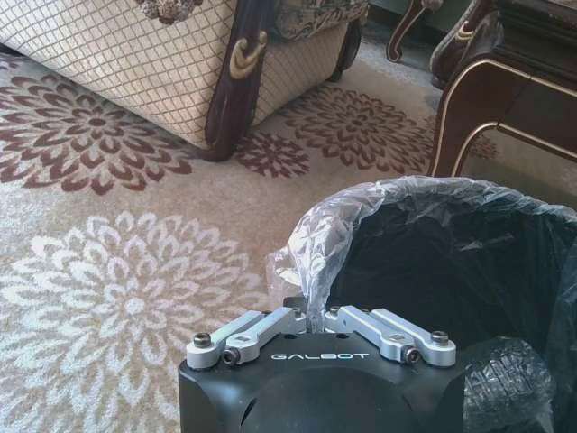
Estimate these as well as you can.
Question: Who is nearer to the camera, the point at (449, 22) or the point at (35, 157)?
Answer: The point at (35, 157)

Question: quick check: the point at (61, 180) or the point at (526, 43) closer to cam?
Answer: The point at (526, 43)

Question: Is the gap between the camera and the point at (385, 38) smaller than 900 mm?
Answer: Nope

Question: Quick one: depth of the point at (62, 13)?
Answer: 809 mm

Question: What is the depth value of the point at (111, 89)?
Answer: 843 mm

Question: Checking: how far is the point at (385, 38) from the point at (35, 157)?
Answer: 2128 mm

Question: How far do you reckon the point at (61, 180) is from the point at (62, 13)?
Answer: 400 mm

